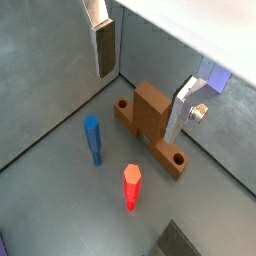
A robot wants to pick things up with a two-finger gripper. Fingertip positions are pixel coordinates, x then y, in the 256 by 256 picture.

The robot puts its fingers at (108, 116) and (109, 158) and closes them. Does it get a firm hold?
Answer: No

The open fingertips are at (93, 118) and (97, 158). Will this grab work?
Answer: Yes

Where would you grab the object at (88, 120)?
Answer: [[80, 141], [106, 132]]

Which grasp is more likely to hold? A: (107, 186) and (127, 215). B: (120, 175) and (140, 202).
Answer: B

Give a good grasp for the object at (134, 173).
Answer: [[116, 184], [147, 188]]

